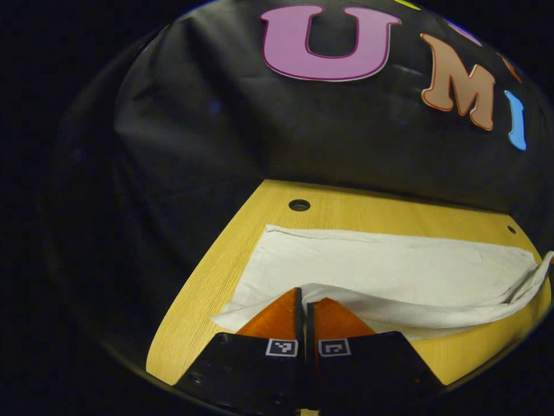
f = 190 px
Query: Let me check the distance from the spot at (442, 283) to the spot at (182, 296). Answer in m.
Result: 0.456 m
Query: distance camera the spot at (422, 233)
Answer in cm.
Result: 32.8 cm
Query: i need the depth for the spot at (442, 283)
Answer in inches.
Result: 8.0 in
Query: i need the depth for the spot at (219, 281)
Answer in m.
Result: 0.277 m
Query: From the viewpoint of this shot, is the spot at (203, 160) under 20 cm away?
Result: no
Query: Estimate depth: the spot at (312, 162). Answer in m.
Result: 0.474 m
